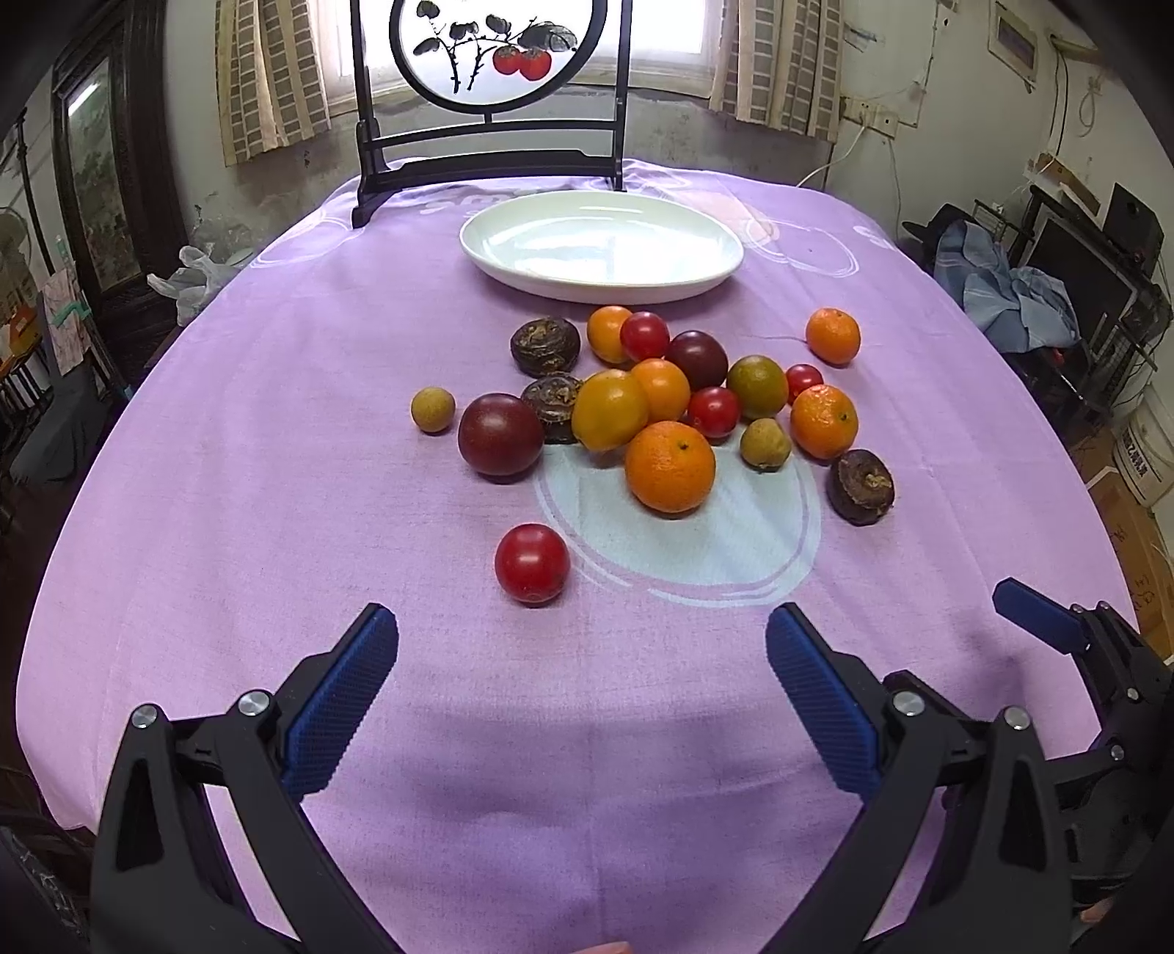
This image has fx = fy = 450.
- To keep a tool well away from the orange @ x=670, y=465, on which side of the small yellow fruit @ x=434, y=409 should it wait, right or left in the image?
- left
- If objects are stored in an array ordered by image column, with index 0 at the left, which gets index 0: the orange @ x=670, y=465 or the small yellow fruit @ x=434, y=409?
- the small yellow fruit
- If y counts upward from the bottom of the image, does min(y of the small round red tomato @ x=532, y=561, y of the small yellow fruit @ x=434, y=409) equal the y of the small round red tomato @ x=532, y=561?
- yes
